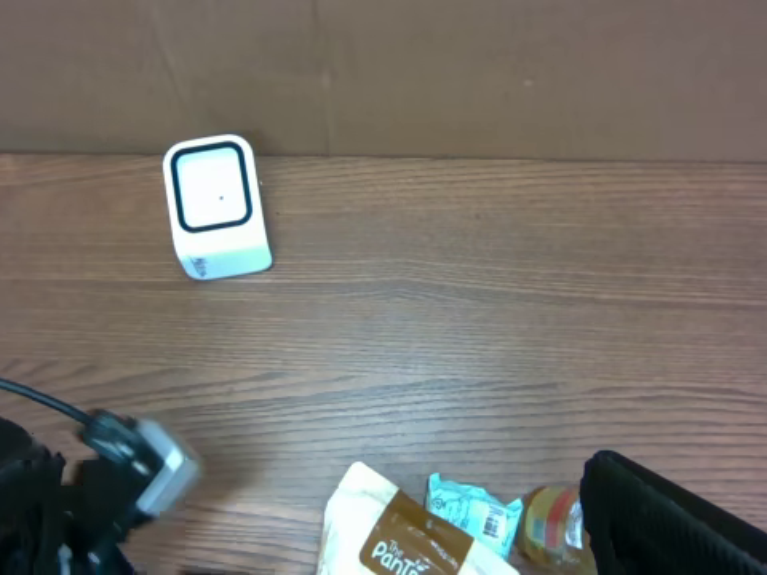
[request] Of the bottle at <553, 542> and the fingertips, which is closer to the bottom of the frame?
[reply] the bottle at <553, 542>
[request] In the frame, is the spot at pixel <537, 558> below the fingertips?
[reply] yes
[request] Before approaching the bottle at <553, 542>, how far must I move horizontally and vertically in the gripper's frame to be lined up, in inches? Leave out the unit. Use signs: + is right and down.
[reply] 6.0, 9.6
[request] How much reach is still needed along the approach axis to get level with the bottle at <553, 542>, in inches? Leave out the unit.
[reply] 7.2
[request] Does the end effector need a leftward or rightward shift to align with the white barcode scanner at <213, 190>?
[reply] left
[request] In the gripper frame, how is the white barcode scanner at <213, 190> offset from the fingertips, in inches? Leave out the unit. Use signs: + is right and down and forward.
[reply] -4.7, 2.1, 16.6
